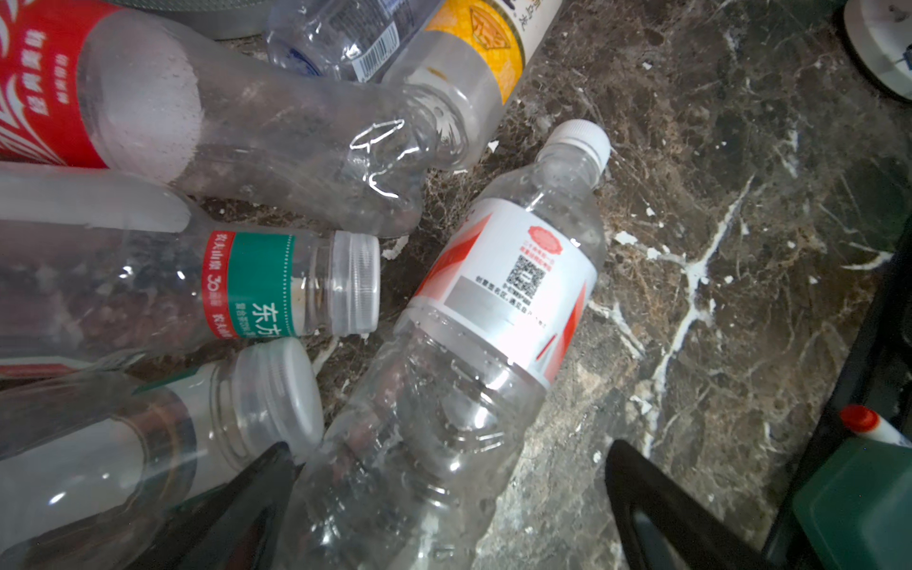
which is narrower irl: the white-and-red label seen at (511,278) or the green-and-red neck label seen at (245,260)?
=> the green-and-red neck label
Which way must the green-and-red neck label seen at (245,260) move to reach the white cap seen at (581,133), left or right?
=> right
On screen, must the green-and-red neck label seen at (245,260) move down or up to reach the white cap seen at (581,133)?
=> up
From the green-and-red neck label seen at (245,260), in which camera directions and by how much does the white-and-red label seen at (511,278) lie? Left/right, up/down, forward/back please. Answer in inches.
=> right 3.6 inches, down 0.2 inches and forward 0.1 inches
